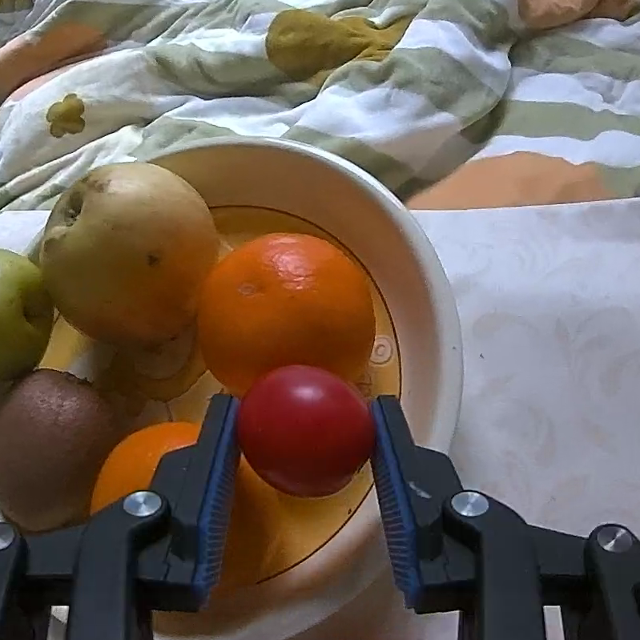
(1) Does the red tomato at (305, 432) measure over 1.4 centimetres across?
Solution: yes
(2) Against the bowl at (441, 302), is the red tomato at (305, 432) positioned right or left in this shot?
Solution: left
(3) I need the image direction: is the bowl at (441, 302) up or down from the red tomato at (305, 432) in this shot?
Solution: up
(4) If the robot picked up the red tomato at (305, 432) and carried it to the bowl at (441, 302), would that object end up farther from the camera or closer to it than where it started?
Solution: farther
